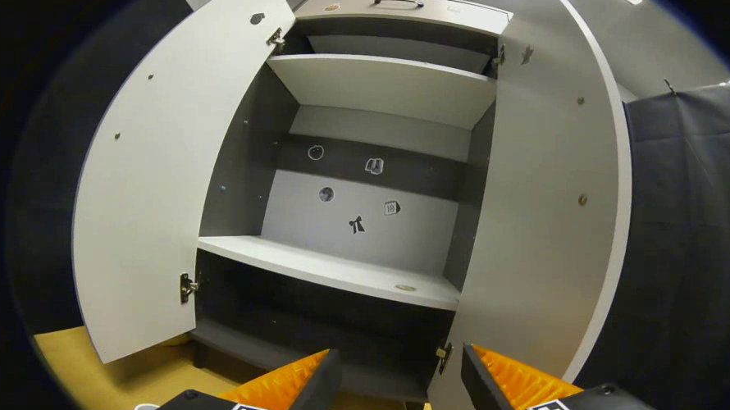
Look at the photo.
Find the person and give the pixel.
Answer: I don't see any person in this image.
Any open cabinet in view?
Answer: Yep.
